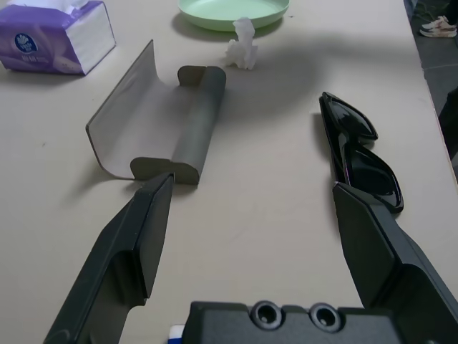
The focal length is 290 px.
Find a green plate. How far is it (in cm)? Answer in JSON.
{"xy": [212, 19], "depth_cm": 41.9}
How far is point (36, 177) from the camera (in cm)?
24.4
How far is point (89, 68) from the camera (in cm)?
36.5
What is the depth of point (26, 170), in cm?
25.0
